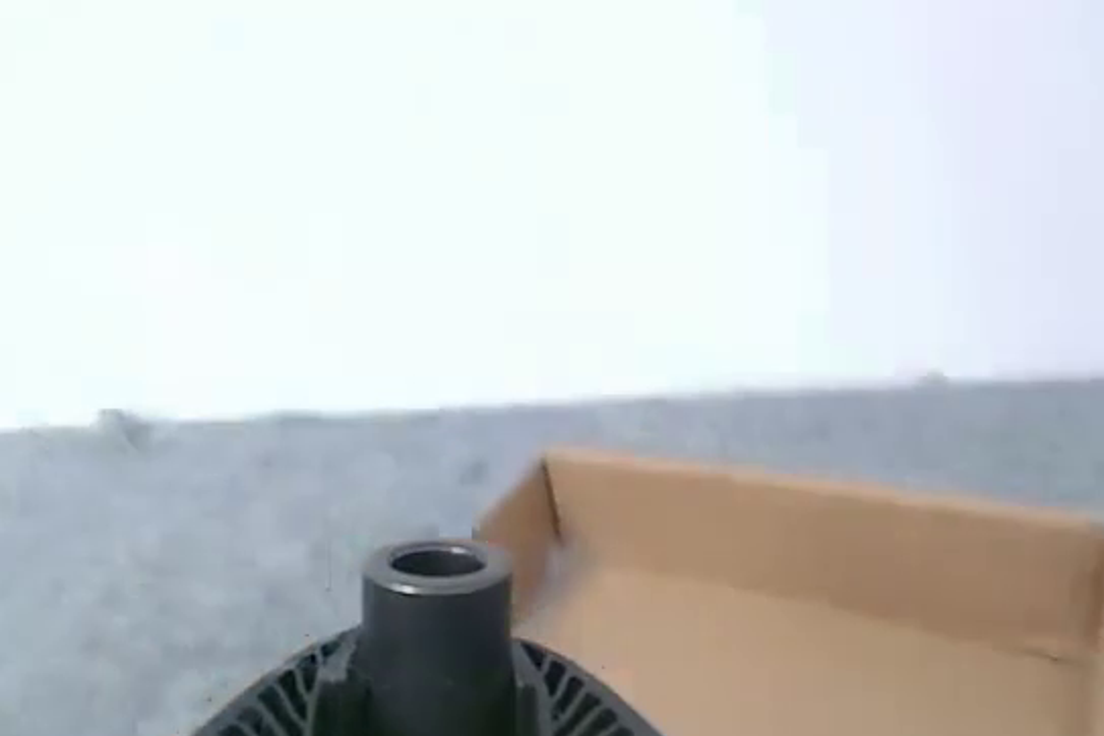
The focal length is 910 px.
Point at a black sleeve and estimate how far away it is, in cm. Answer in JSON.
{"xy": [438, 678], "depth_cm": 11.2}
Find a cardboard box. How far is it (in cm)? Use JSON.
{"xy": [840, 535], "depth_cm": 27.2}
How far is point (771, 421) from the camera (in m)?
0.400
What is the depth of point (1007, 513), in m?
0.241
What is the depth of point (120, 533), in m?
0.442
